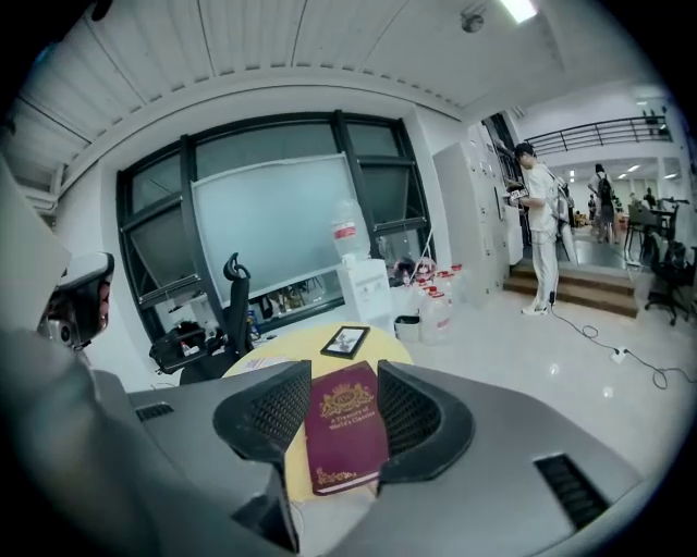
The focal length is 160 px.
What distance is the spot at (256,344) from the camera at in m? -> 1.28 metres.
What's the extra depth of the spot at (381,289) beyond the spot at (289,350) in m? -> 0.68 metres farther.
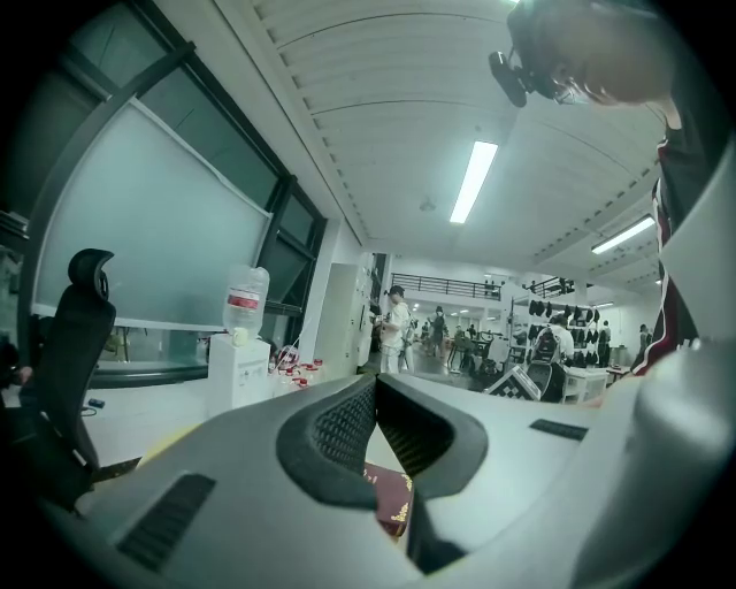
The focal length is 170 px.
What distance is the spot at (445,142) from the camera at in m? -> 1.29 metres.
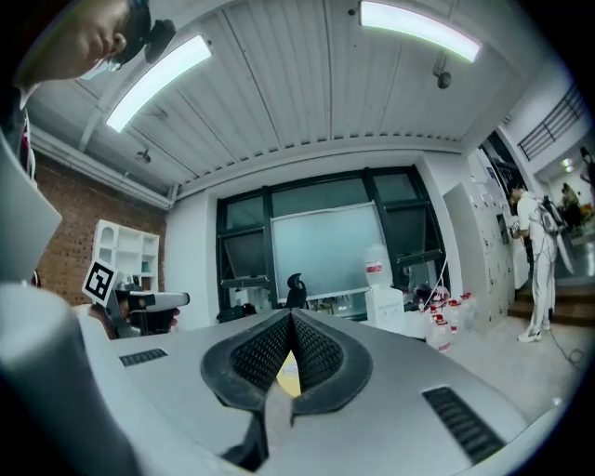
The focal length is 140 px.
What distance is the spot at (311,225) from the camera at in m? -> 2.03 metres.
